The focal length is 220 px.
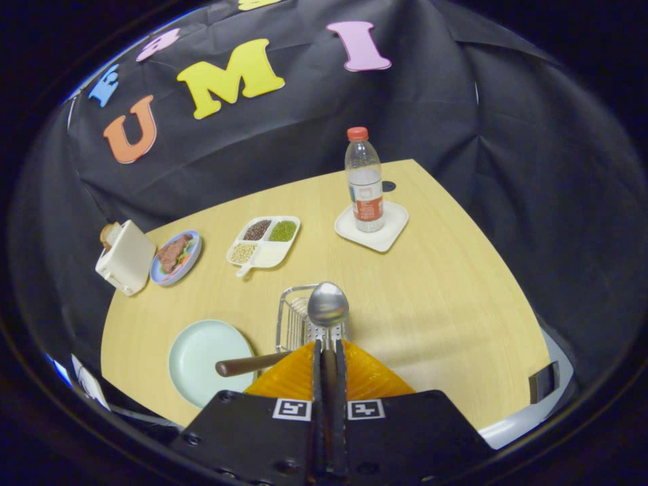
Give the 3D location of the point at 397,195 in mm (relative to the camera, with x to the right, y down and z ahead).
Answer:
(178, -134, 498)

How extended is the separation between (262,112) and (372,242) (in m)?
0.63

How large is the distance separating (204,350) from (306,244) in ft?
1.04

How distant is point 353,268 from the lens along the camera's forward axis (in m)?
0.37

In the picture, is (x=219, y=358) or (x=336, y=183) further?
(x=336, y=183)

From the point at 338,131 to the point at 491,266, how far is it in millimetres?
668

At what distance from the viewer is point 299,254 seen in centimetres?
43.0

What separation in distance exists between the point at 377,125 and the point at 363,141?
1.622ft

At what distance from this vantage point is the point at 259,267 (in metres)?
0.41

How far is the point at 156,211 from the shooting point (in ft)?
2.50

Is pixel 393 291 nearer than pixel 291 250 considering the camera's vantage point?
Yes

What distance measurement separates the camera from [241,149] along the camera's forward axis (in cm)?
68.4

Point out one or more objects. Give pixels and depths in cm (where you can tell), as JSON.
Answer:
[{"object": "water bottle", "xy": [364, 181]}, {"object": "metal spoon", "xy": [327, 304], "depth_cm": 15.9}, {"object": "white toaster", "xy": [125, 258]}, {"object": "wire cutlery holder", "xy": [293, 317]}, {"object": "pale green plate", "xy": [199, 351], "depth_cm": 29.3}, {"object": "white square coaster", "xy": [388, 233], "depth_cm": 40.3}]

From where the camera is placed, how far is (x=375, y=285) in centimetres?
33.5

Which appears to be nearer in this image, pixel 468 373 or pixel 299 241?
pixel 468 373

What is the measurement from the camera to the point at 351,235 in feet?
1.38

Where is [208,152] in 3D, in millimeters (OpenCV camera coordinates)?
(-438, -390, 668)

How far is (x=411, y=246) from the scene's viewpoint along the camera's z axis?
375 mm
